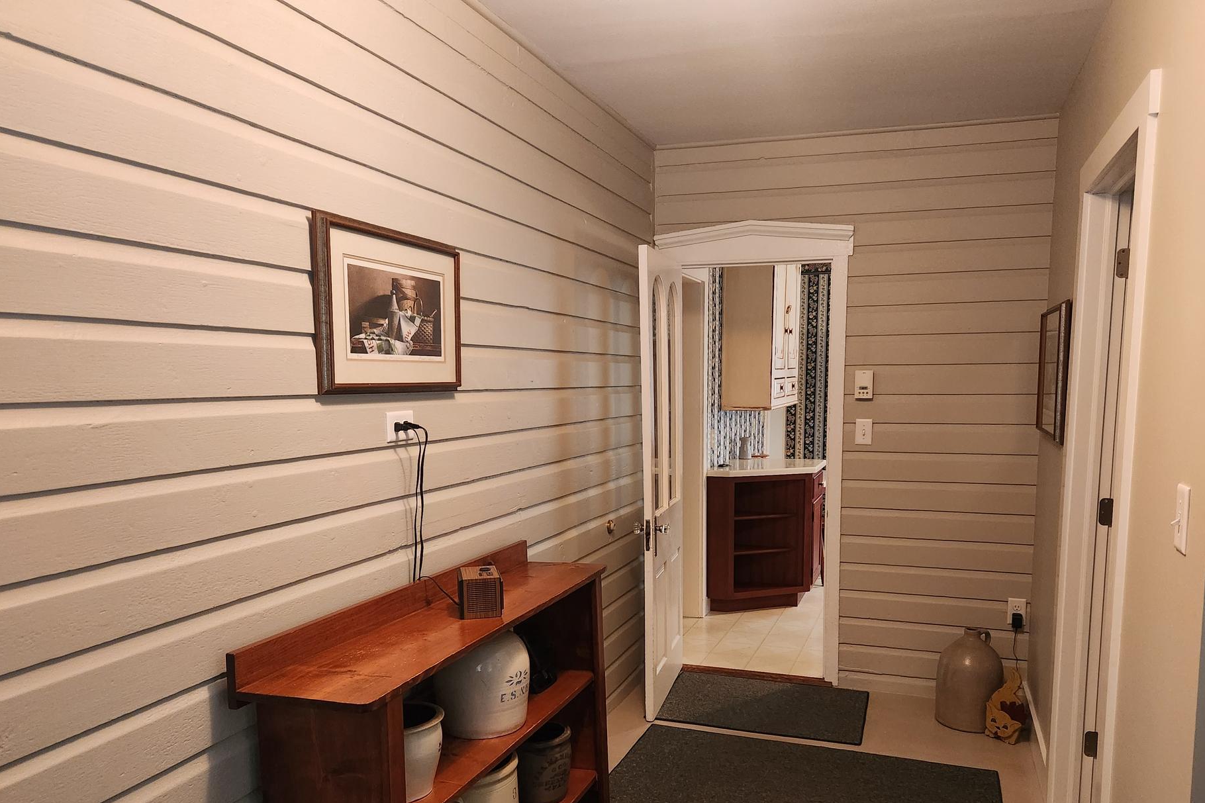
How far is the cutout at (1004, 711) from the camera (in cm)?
360.9
